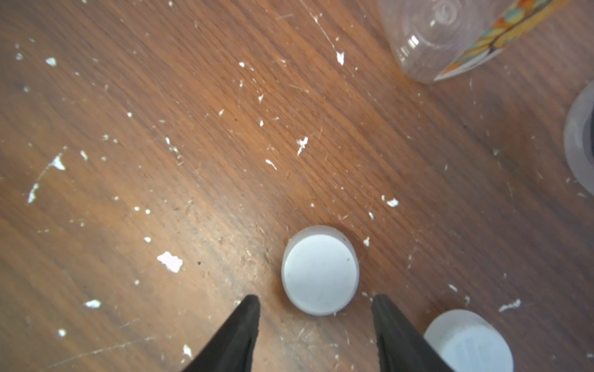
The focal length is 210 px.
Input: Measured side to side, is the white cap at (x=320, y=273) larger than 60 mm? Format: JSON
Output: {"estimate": false}
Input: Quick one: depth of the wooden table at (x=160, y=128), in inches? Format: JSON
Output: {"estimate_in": 4.7}
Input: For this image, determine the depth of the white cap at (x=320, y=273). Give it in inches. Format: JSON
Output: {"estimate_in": 4.1}
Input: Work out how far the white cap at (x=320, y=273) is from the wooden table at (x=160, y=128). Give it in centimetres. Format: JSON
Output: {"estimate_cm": 11.7}
